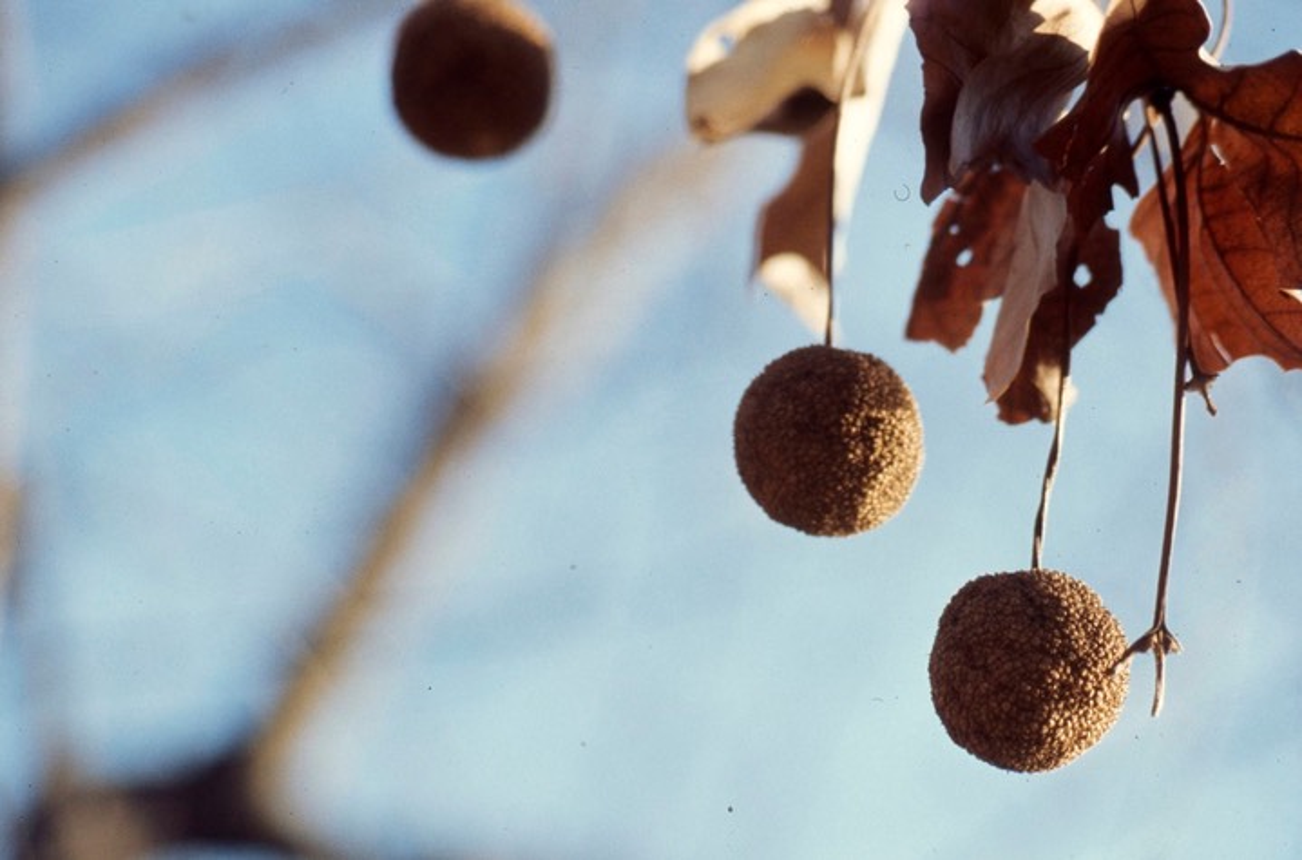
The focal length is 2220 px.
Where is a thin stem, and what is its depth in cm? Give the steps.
Pixel: (1181, 375)
Edges: (1159, 712), (1170, 93)
Size in the image = sqrt((1170 - 1159)^2 + (712 - 93)^2) = 619 px
Physical size ≈ 8.5 cm
Depth = focal length * physical size / size in the image = 2220 * 8.5 / 619 = 30.5 cm
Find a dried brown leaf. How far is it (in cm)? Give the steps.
Pixel: (1025, 283)
Edges: (993, 399), (1051, 189)
Size in the image = sqrt((1051 - 993)^2 + (399 - 189)^2) = 218 px
Physical size ≈ 3.1 cm
Depth = focal length * physical size / size in the image = 2220 * 3.1 / 218 = 31.6 cm
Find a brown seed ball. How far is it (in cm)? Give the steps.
Pixel: (1027, 668)
Edges: (1025, 573), (1029, 770)
Size in the image = sqrt((1029 - 1025)^2 + (770 - 573)^2) = 197 px
Physical size ≈ 2.7 cm
Depth = focal length * physical size / size in the image = 2220 * 2.7 / 197 = 30.4 cm
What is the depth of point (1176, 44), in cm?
30.0
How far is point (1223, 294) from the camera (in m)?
0.325
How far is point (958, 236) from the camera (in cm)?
35.9
